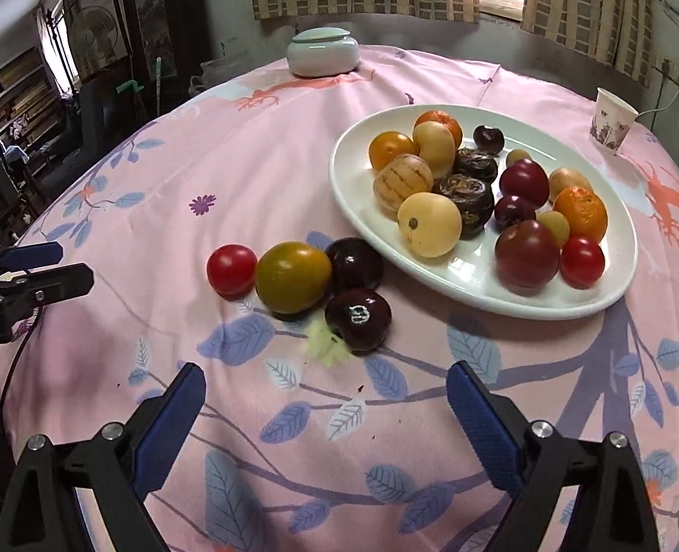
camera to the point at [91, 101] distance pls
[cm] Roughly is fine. I'd estimate 122 cm.
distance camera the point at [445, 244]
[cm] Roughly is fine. 17 cm from the camera.
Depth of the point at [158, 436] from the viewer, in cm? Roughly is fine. The depth is 7 cm.
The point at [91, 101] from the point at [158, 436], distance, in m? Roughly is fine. About 2.20 m apart.
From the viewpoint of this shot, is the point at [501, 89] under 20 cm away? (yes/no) No
